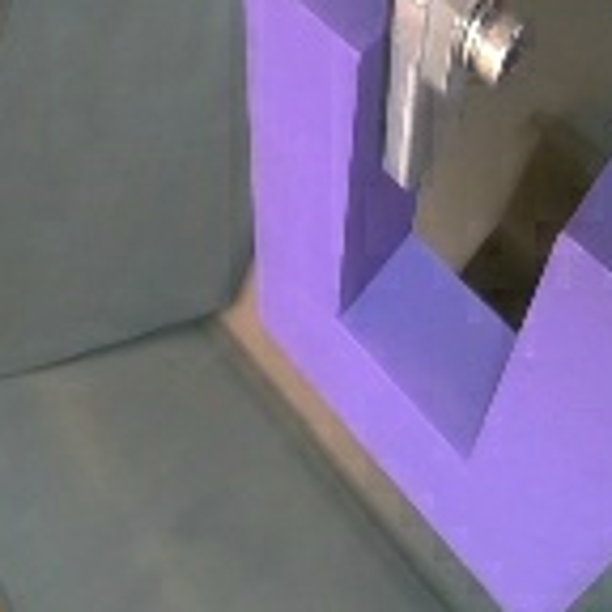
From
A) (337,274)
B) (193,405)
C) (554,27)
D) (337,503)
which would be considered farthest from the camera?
(193,405)

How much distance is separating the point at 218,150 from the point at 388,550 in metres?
0.237

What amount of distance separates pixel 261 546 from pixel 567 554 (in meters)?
0.340

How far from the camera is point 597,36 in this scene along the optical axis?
1.202ft

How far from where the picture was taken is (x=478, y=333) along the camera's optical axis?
0.166 metres

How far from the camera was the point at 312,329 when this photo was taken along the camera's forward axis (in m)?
0.178

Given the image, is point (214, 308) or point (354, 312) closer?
point (354, 312)

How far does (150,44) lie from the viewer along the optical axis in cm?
43.8

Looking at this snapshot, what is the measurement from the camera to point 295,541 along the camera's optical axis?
460 mm

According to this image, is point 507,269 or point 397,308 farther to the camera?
point 507,269

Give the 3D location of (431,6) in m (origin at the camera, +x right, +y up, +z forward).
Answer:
(0.020, 0.036, 0.104)

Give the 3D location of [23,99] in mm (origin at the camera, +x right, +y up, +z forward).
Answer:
(-191, 105, 442)

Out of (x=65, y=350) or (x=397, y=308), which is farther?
(x=65, y=350)

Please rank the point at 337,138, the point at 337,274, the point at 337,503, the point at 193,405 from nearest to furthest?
1. the point at 337,138
2. the point at 337,274
3. the point at 337,503
4. the point at 193,405

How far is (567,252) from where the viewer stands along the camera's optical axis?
10.1 centimetres

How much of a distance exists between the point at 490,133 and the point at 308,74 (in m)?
0.304

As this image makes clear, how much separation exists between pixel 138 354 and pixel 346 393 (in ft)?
1.211

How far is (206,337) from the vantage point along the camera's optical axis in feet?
1.723

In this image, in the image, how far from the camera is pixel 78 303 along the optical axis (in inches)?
19.75

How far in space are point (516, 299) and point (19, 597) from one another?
35.2 centimetres

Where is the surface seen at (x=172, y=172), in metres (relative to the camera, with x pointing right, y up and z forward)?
(-0.096, 0.072, 0.472)

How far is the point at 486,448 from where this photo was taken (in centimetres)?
14.4

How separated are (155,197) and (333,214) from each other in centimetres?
35.6
